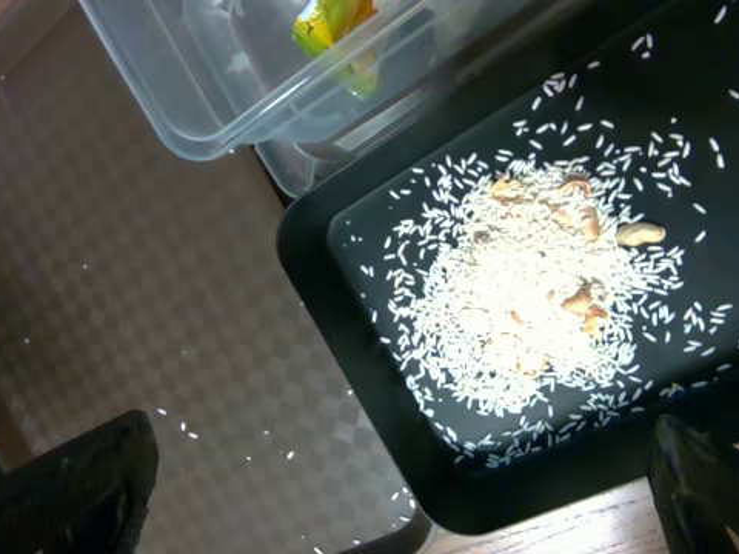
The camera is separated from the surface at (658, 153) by 222 millimeters.
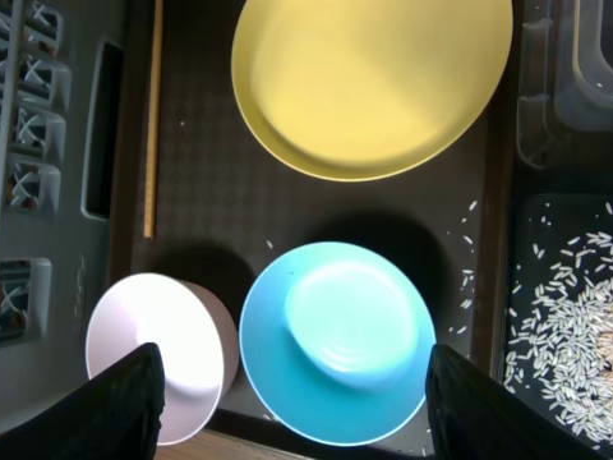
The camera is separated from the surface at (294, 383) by 278 millimeters.
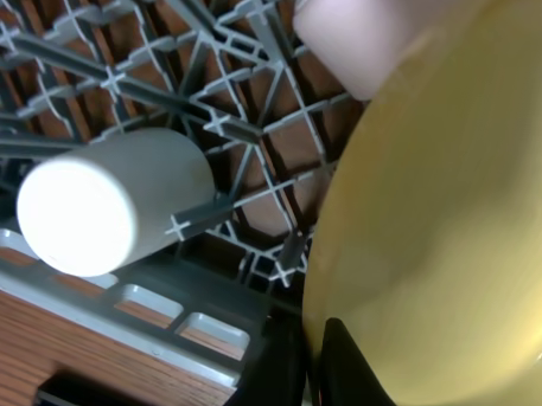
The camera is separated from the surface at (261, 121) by 251 millimeters.
